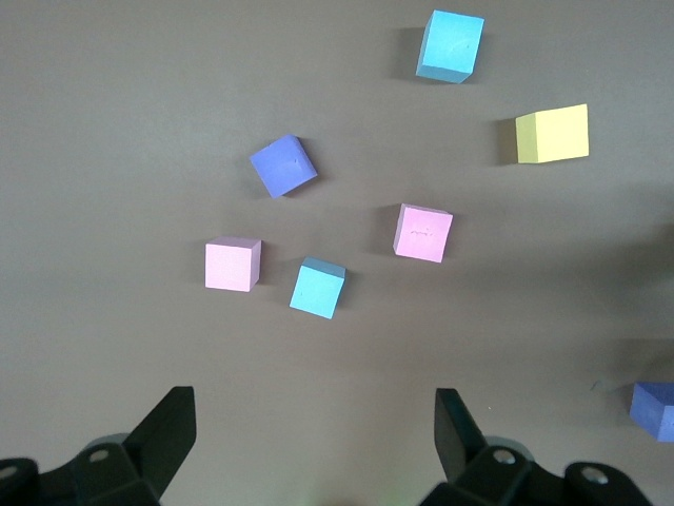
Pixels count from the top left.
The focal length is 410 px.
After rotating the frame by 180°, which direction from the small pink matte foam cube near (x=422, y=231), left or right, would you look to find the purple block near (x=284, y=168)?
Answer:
right
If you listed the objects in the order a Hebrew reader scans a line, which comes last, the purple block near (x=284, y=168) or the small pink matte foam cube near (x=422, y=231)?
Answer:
the purple block
